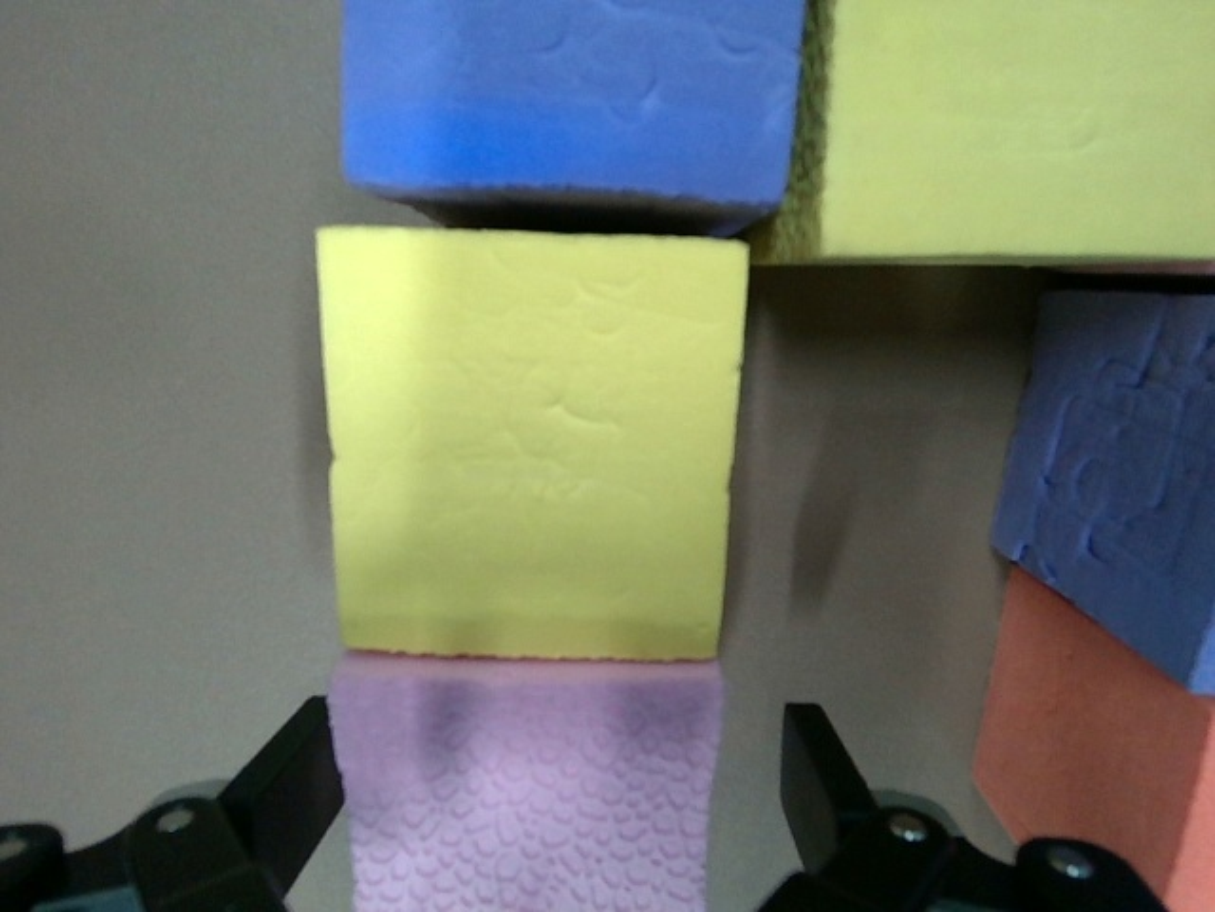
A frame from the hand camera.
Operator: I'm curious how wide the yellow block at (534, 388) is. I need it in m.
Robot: around 0.057 meters
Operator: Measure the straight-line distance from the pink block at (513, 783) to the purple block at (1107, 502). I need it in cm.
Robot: around 11.4 centimeters
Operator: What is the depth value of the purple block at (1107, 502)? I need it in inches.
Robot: around 5.2 inches
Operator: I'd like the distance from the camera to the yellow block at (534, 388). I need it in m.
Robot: around 0.102 meters
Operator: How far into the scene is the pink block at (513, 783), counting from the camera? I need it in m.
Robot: around 0.111 meters
